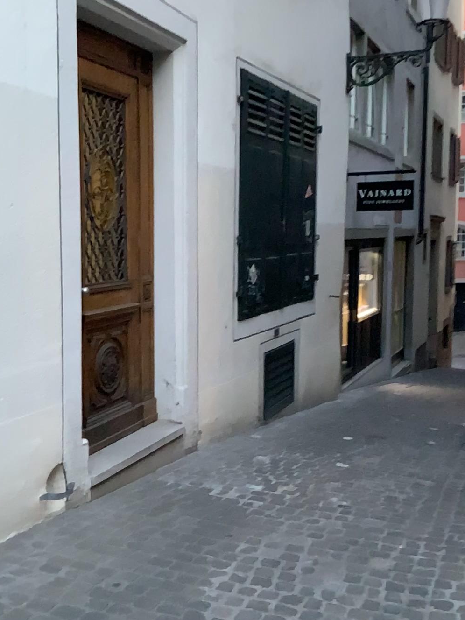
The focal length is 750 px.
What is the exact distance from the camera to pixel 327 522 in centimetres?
397

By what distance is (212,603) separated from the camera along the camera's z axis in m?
2.99

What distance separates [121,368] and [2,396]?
1484 mm

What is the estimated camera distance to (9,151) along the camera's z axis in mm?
3313

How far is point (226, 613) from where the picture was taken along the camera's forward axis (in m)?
2.90

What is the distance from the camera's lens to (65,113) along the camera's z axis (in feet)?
12.0

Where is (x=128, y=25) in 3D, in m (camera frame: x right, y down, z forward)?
(-0.61, -1.67, 4.38)

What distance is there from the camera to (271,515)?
4.04 meters

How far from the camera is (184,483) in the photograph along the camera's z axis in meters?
4.54

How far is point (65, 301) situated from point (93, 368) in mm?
840

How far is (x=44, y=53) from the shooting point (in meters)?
3.53

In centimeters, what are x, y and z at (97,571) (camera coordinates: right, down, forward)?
(-58, 112, 320)

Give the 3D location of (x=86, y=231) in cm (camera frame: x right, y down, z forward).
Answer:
(-86, -46, 437)

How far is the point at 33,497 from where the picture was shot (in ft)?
12.1
